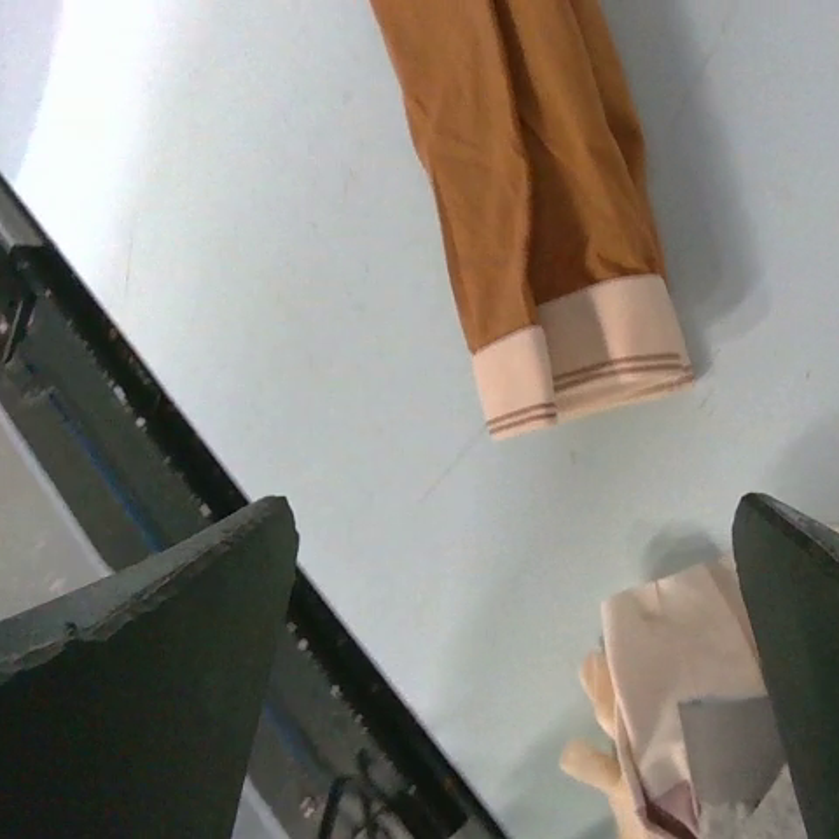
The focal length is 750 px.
> Give me the depth of the black rail at [119, 402].
48.8 cm
> In image terms, is the black rail at [119, 402] left of the end effector?
yes
